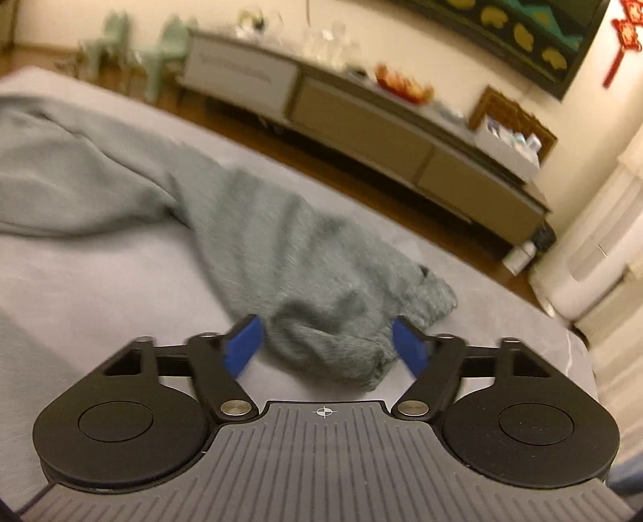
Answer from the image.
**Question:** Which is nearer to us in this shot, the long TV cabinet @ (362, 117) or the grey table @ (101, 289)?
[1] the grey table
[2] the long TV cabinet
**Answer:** 1

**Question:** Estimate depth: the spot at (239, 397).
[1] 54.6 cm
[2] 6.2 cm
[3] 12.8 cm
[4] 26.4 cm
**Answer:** 2

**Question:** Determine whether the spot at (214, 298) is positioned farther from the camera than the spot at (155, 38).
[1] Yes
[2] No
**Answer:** 2

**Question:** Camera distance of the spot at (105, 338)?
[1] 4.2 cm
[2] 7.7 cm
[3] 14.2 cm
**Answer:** 3

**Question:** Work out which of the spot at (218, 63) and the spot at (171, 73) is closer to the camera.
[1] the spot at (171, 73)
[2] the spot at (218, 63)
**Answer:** 2

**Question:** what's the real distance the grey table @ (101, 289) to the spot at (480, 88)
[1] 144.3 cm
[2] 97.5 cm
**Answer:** 1

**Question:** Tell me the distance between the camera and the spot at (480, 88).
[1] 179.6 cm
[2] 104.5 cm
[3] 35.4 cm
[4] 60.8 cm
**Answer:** 2

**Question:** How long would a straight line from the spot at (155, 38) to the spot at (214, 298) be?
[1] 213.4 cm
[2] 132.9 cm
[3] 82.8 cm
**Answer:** 1

